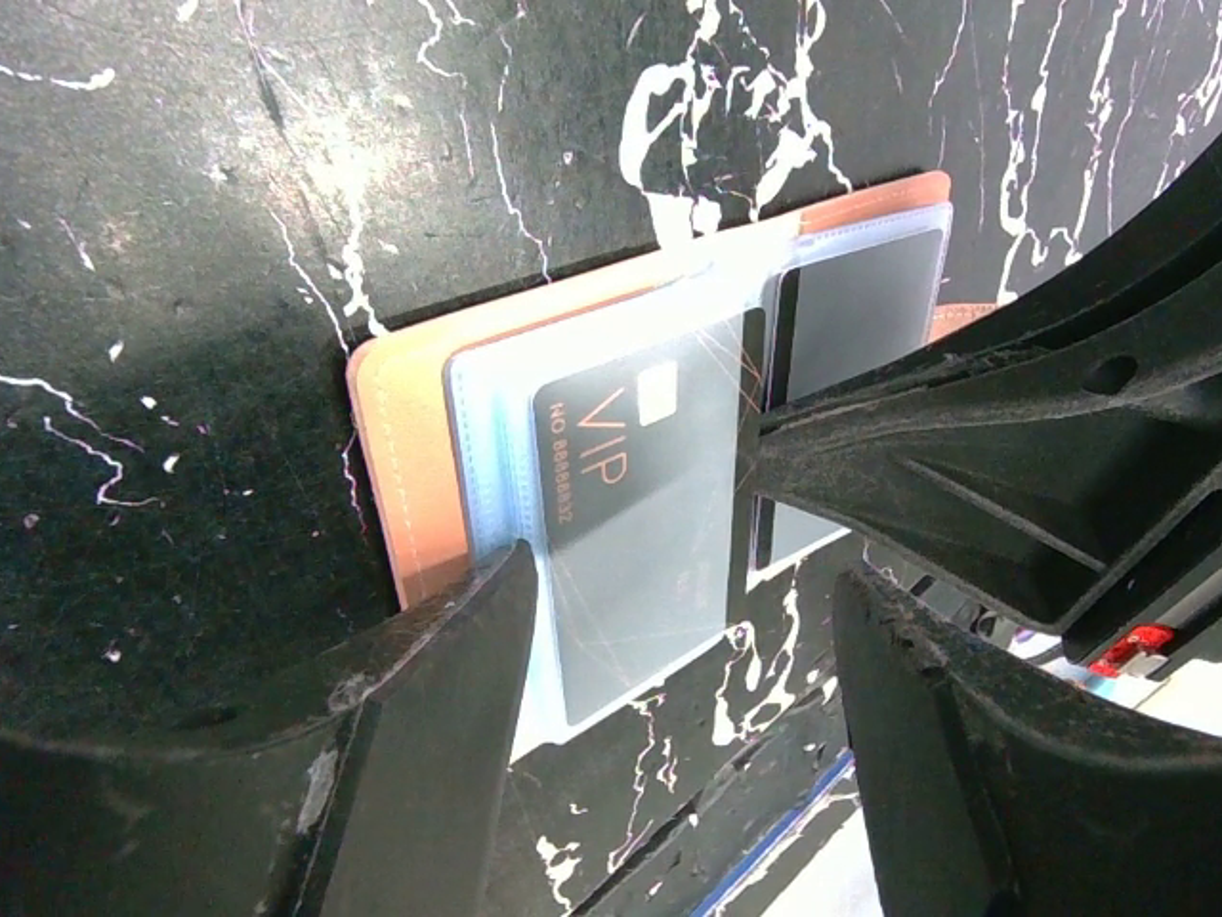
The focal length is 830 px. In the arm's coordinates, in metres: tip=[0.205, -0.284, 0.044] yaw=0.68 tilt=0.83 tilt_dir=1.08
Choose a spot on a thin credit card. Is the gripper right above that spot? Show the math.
Thin credit card: pixel (652, 419)
Where the gripper would land: (604, 517)
Error right in the picture: about 0.013 m
Error up in the picture: about 0.016 m
Picture right, in the arm's axes = (cos(yaw), sin(yaw)) = (cos(0.68), sin(0.68)) = (0.778, 0.629)
Picture up, in the arm's axes = (-sin(yaw), cos(yaw)) = (-0.629, 0.778)
Move = error right * picture right + error up * picture up = 0.013 * (0.778, 0.629) + 0.016 * (-0.629, 0.778) = (0.000, 0.021) m
Target = tip + move = (0.205, -0.284) + (0.000, 0.021) = (0.205, -0.263) m
Distance to move = sqrt(0.000^2 + 0.021^2) = 0.021 m
Lined up (within 0.02 m)? 0.021 >= 0.02, so no
